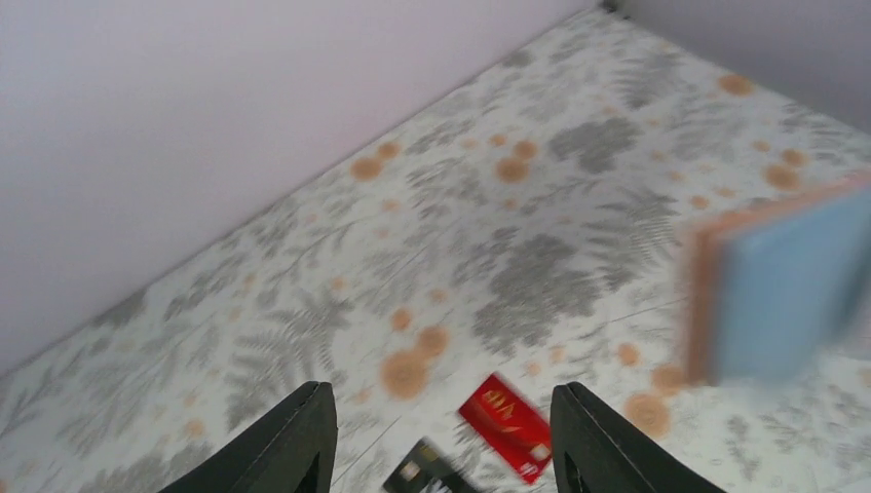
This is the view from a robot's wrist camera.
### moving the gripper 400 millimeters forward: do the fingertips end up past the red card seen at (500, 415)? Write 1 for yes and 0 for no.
1

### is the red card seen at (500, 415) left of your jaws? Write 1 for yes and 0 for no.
0

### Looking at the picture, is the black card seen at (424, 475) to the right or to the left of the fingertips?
Left

